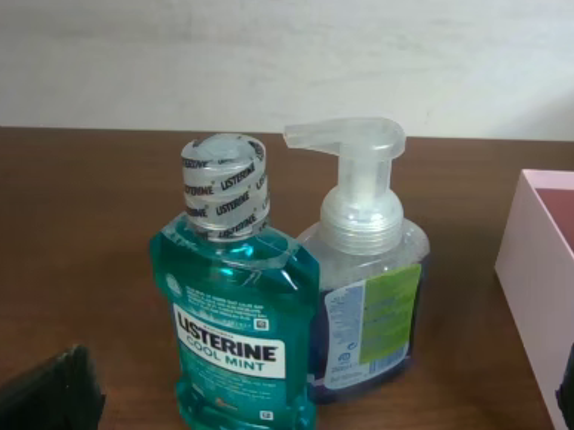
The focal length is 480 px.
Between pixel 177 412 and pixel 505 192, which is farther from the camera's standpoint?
pixel 505 192

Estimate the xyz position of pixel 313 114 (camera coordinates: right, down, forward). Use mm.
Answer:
(35, -128, 610)

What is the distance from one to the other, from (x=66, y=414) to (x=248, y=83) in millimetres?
543

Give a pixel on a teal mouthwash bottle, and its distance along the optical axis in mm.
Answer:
(238,335), 205 mm

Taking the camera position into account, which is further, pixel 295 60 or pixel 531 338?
pixel 295 60

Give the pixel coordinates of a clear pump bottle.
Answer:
[367,288]

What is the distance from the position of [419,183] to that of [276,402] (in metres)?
0.338

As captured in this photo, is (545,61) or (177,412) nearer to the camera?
(177,412)

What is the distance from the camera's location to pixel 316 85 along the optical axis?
590mm

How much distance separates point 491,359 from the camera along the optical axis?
12.17 inches

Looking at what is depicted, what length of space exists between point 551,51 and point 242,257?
0.530m

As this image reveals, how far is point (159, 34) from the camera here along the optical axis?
572 mm

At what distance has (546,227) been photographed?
0.286 meters

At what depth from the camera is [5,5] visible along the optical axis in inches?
22.40

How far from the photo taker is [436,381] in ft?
0.975

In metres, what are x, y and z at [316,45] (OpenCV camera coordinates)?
(0.036, -0.202, 0.564)

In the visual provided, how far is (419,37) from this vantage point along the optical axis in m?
0.549

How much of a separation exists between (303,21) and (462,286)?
0.355 meters

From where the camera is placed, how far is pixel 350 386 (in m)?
0.282
